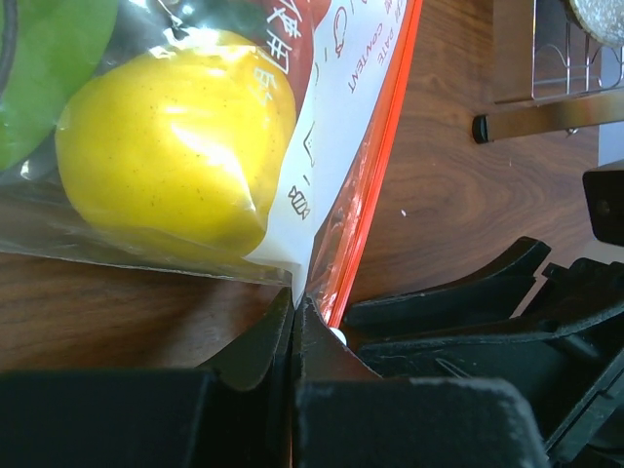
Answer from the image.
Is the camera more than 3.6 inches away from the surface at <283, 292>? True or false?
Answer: true
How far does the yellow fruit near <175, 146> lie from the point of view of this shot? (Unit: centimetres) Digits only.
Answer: 9.6
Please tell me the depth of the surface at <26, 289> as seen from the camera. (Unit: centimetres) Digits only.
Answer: 12.5
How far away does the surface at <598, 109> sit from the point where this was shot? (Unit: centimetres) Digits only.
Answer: 24.6
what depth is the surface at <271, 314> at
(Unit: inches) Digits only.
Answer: 4.5
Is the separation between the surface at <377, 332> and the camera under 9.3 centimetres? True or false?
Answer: false
